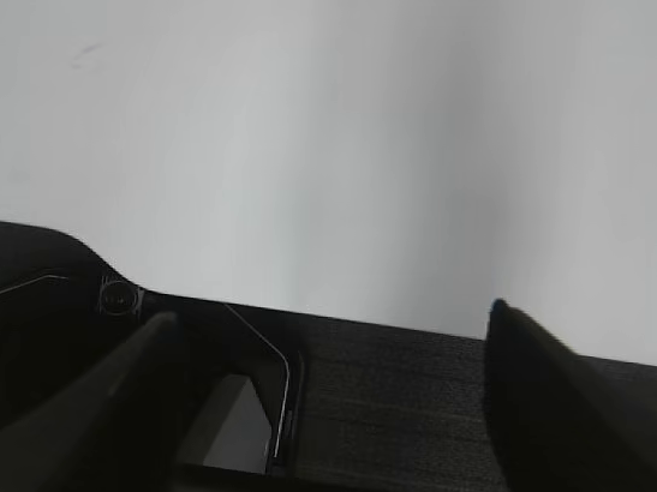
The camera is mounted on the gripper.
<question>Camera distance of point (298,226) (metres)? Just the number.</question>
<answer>0.31</answer>
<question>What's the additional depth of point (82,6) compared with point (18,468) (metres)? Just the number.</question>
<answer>0.24</answer>
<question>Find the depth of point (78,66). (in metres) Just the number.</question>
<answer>0.31</answer>
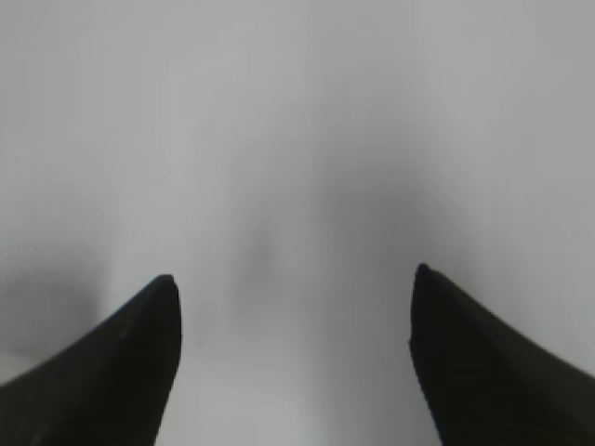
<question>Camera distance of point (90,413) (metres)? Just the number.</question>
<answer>0.07</answer>
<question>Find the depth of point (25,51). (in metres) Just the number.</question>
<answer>0.28</answer>
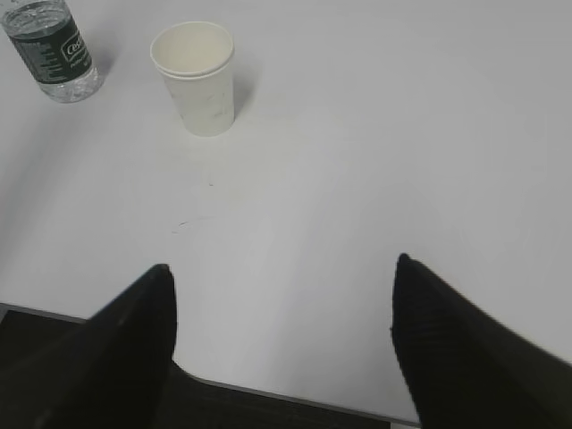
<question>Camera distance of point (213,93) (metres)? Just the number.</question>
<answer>0.39</answer>
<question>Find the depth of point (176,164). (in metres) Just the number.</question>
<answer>0.43</answer>
